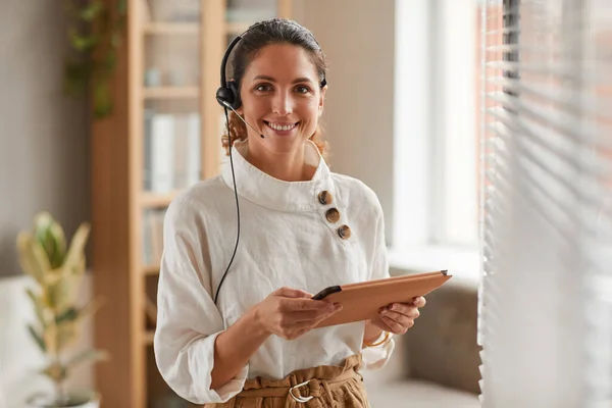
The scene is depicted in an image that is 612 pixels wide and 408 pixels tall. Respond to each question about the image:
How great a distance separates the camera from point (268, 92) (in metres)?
1.30

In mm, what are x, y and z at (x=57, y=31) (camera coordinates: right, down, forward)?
(-1007, -701, 3348)

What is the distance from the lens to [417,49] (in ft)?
10.7

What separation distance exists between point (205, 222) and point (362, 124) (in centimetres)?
204

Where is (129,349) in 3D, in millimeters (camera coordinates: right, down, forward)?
(-697, 573, 3254)

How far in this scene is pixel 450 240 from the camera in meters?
3.38

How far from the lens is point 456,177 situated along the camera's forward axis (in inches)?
134

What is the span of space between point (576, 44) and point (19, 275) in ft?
9.21

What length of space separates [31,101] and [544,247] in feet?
8.97

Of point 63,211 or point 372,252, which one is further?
point 63,211

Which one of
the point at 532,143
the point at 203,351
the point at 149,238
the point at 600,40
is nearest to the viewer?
the point at 600,40

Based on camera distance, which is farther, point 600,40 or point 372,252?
point 372,252

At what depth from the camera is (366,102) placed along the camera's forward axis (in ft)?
10.7

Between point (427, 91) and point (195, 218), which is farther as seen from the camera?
point (427, 91)

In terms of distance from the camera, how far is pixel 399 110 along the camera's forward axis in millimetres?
3191

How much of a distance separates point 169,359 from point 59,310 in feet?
6.26

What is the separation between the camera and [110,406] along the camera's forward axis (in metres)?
3.38

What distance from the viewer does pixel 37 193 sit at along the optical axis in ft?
10.9

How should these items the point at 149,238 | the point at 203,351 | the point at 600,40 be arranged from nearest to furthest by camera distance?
the point at 600,40, the point at 203,351, the point at 149,238

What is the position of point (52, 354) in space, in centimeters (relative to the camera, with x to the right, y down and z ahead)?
(-96, 57, 312)

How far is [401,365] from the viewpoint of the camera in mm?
2678

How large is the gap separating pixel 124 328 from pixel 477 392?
1.46m

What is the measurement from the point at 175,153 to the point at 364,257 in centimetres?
203
